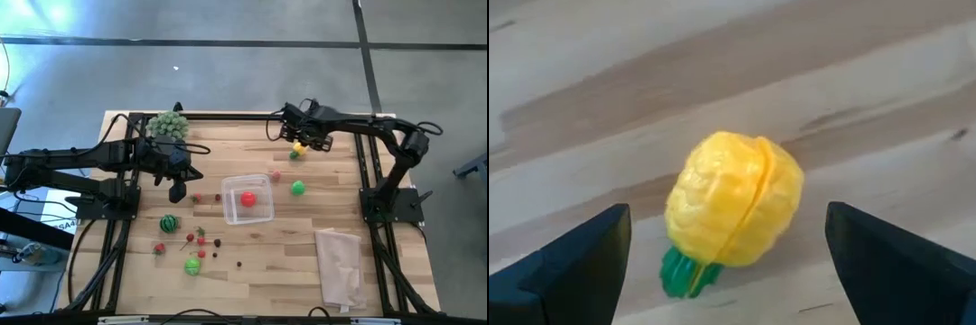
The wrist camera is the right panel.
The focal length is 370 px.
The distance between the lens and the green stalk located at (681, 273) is 6in.
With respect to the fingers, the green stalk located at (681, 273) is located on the left.
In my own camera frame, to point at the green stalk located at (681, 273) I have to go down.
